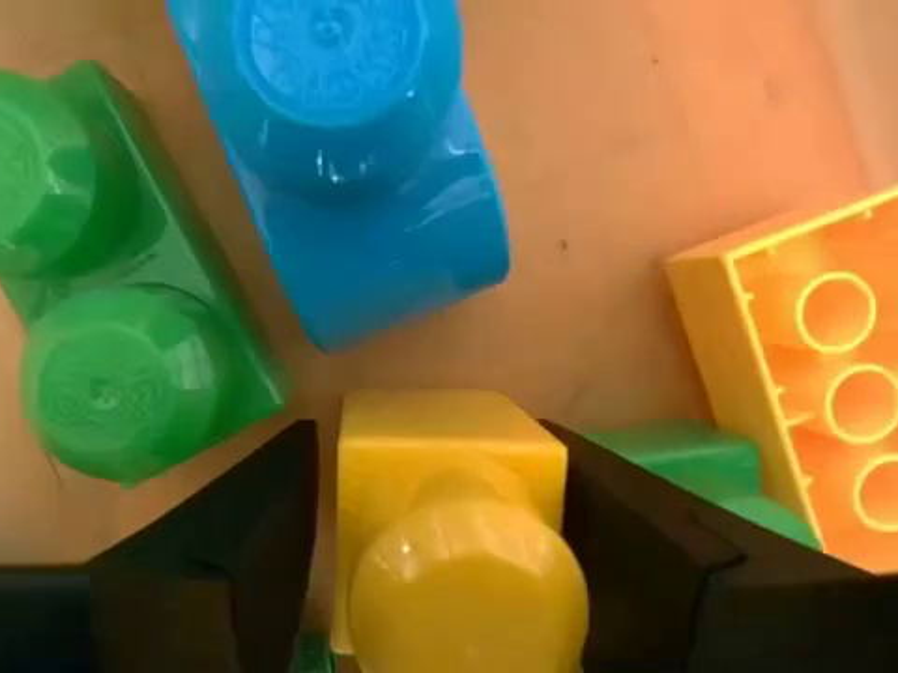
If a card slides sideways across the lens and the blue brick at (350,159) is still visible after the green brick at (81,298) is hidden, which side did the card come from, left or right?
Left.
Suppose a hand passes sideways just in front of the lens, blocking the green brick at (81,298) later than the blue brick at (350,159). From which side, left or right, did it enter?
Right.
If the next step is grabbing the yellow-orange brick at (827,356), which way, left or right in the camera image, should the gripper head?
Right.
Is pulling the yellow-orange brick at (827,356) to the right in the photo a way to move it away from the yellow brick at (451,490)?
Yes.
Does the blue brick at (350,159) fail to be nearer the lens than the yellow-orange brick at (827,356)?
No.
